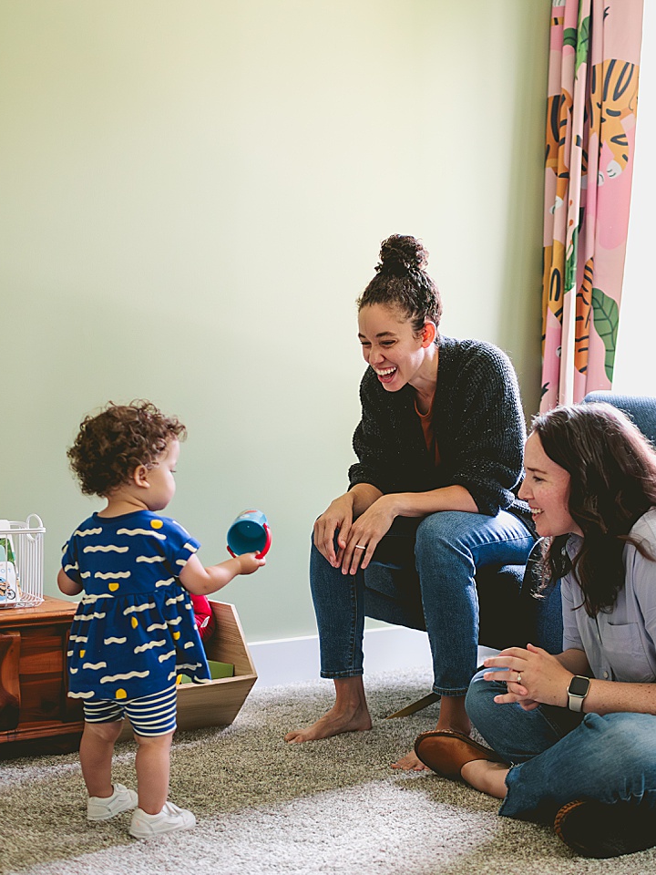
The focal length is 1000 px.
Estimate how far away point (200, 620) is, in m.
2.19
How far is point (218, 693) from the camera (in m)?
2.01
